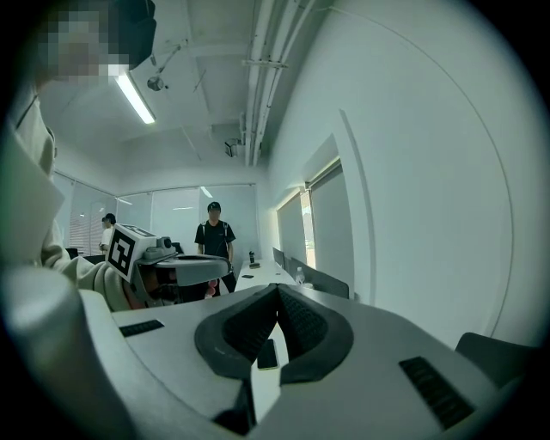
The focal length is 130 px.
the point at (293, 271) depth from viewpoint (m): 1.23
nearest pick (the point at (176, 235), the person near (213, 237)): person near (213, 237)
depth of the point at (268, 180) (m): 2.87
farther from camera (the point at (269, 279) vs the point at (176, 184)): point at (176, 184)
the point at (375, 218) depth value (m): 0.46
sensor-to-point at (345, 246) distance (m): 0.87
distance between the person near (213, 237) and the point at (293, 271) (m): 1.20
